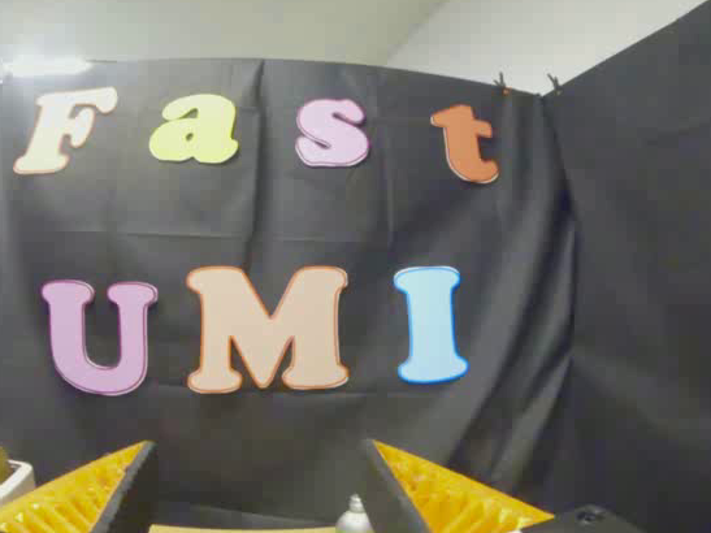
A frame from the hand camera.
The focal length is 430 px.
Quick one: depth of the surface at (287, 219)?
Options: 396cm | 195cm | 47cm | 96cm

96cm

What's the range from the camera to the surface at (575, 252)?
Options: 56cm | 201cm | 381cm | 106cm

106cm

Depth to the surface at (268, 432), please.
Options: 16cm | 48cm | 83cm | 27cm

83cm

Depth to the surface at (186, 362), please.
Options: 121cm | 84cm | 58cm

84cm

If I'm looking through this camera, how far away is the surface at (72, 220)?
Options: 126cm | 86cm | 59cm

86cm

